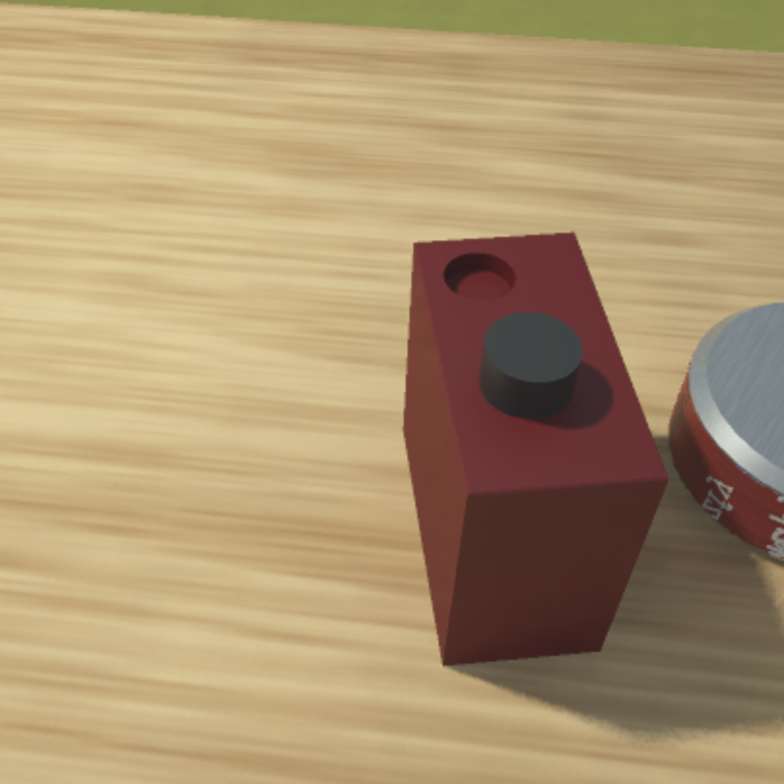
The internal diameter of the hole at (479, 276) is 1.9 centimeters.
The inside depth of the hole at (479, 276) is 0.6 centimeters.
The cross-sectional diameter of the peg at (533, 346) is 2.2 centimeters.
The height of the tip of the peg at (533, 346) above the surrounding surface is 1.2 centimeters.
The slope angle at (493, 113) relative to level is 0 deg.
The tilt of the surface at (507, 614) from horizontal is 90 deg.
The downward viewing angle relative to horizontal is 48 deg.
